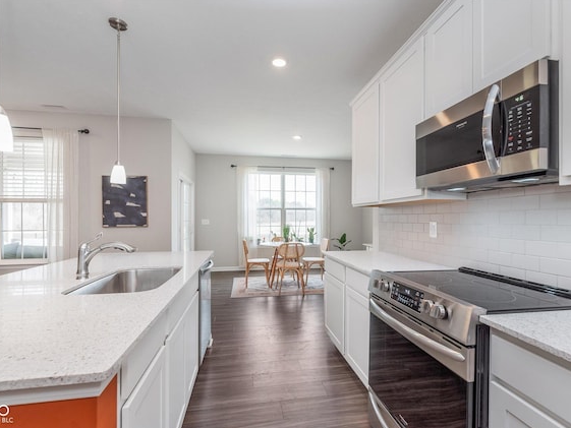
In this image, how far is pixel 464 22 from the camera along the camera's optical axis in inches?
54.8

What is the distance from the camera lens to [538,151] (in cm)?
101

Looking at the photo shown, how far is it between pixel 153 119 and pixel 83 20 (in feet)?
6.70

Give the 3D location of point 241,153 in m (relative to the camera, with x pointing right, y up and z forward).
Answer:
(-0.91, 1.28, 6.25)

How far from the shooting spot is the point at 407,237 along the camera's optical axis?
2.50 m

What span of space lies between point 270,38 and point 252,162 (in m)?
4.44

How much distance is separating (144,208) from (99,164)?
78 cm

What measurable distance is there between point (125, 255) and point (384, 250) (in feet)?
8.23

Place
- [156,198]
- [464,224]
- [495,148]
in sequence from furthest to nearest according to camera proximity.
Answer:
[156,198] > [464,224] > [495,148]

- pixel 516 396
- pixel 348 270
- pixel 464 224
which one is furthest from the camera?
pixel 348 270

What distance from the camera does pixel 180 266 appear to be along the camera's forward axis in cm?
216

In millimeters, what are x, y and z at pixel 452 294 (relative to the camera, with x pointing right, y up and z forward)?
(682, -328, 1178)

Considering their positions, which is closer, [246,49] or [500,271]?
[500,271]

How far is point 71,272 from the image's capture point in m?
1.92

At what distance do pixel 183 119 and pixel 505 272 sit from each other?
395cm

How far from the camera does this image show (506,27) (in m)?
1.16

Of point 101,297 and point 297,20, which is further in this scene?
point 297,20

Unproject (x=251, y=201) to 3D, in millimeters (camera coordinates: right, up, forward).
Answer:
(-720, 266, 6448)

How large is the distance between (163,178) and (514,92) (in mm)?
3886

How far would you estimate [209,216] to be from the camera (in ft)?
21.0

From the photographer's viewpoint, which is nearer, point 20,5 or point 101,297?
point 101,297

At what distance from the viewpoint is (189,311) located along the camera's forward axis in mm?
1875

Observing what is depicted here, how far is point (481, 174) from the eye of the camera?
4.13 ft
